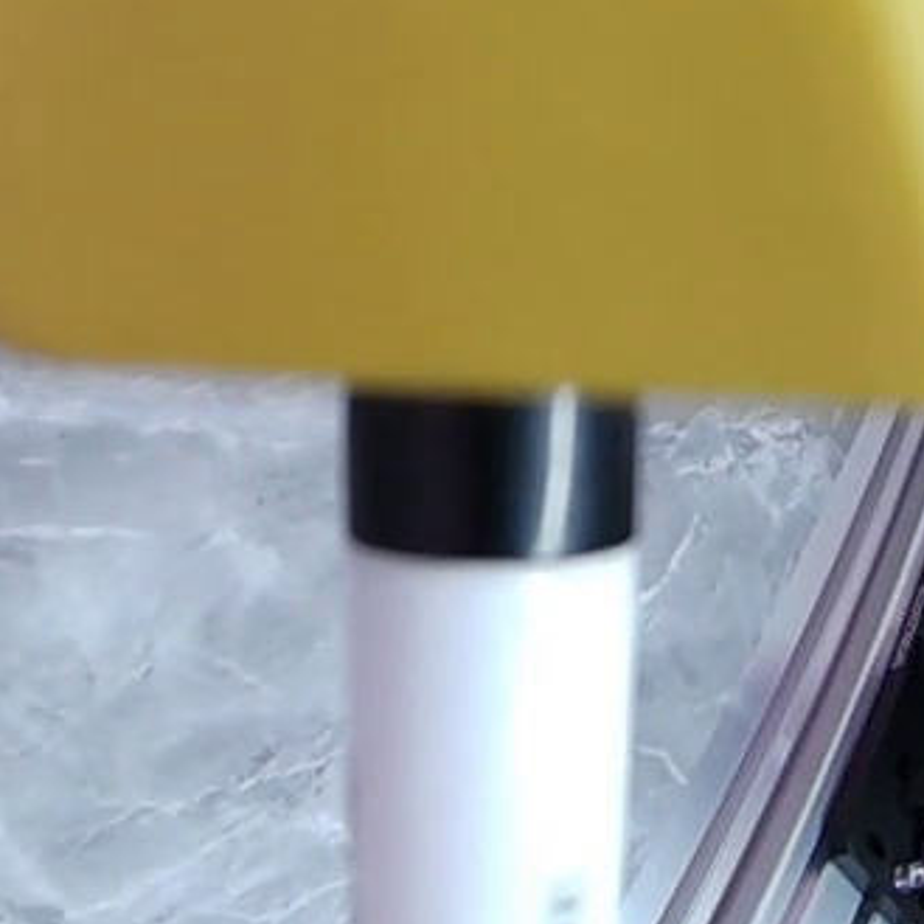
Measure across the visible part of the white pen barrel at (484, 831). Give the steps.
Actual size ≈ 1.5 cm
Edge pixels: (349, 831), (622, 831)
Size in pixels = 622 − 349 = 273 px
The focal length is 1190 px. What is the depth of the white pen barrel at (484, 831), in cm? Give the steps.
Depth = focal length × actual size / size in pixels = 1190 × 1.5 / 273 = 6.5 cm
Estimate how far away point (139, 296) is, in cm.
3.8
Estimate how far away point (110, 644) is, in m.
0.25
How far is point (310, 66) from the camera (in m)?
0.03
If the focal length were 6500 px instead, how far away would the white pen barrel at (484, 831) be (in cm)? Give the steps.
Depth = focal length × actual size / size in pixels = 6500 × 1.5 / 273 = 35.7 cm
